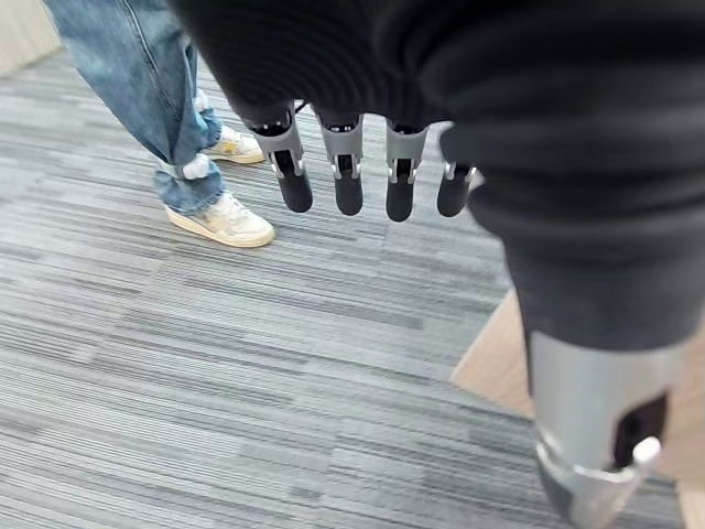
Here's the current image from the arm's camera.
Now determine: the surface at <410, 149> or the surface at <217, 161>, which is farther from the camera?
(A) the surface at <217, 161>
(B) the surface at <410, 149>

A

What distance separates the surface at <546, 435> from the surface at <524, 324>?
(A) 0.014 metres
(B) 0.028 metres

B

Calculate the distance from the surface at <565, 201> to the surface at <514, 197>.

0.008 metres

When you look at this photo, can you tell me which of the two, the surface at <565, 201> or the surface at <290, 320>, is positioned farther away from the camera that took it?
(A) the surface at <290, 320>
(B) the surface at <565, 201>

A

